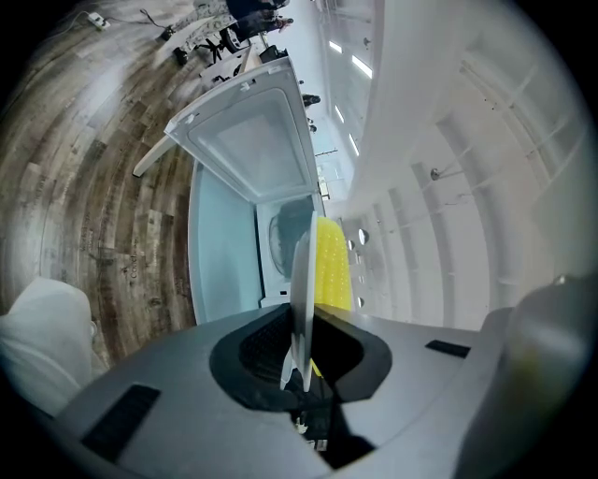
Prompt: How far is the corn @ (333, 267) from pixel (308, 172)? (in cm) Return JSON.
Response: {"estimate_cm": 30.6}

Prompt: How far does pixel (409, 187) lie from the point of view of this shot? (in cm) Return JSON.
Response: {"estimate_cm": 322.5}

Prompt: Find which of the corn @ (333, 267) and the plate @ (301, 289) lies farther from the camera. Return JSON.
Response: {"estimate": "corn"}

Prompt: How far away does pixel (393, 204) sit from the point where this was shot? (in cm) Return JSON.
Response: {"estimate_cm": 412.3}

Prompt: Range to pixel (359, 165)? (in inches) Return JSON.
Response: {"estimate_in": 120.7}

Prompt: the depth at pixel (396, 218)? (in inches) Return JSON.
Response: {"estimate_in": 160.2}

